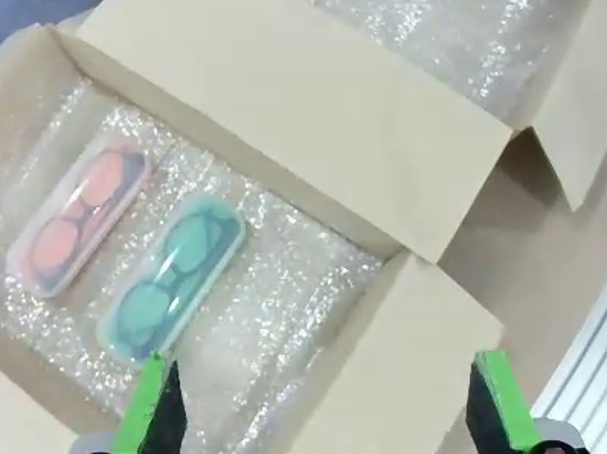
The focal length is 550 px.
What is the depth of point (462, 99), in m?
0.422
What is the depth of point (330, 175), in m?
0.413
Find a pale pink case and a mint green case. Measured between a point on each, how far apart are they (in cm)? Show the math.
Pale pink case: at (78, 221), depth ≈ 48.6 cm
Mint green case: at (174, 276), depth ≈ 47.5 cm
Gap in the image plane ≈ 10.8 cm
Depth gap = 48.6 - 47.5 = 1.1 cm
Straight-line distance = √(gap in the image plane² + depth gap²) = √(10.8² + 1.1²) = 10.9 cm
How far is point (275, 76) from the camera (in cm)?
43.7
